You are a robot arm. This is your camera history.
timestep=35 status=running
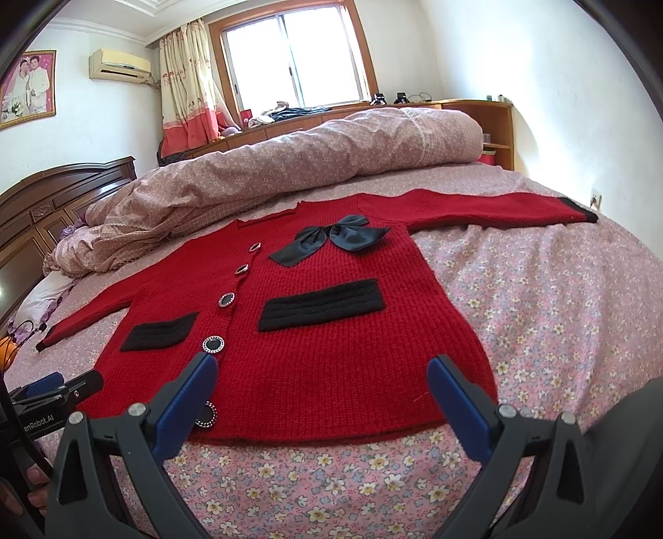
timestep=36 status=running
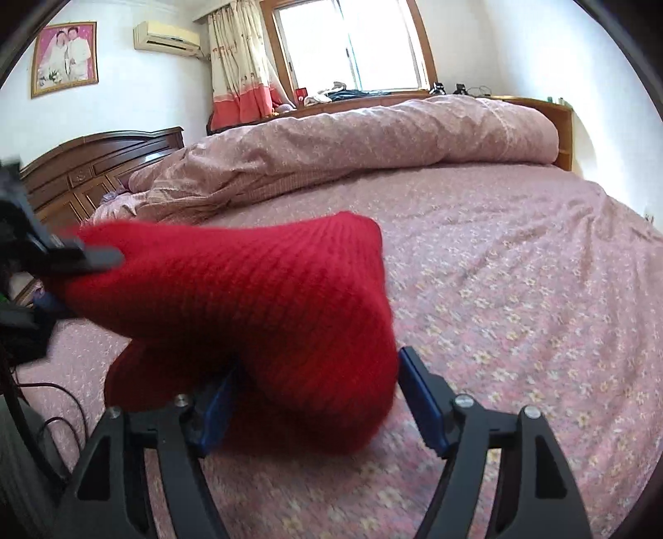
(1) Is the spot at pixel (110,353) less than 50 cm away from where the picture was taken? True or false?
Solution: true
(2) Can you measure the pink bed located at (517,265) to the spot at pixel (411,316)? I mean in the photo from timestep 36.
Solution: 13.9 cm
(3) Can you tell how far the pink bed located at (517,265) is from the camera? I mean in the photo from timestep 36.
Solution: 20.7 cm
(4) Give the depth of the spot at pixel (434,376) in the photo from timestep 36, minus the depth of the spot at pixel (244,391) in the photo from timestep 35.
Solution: -8.4 cm
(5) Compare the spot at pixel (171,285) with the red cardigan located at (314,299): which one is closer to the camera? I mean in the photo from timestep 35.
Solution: the red cardigan located at (314,299)
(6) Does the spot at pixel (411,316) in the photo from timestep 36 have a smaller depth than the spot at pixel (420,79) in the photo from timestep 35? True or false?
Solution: true
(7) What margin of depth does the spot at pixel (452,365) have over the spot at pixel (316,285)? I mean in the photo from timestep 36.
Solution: 5.5 cm
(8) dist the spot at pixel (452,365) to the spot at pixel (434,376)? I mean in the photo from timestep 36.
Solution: 7.8 cm
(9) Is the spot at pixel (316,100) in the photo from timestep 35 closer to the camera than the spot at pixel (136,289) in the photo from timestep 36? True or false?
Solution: false
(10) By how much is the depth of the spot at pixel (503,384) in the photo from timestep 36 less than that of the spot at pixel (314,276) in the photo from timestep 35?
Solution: 15.9 cm
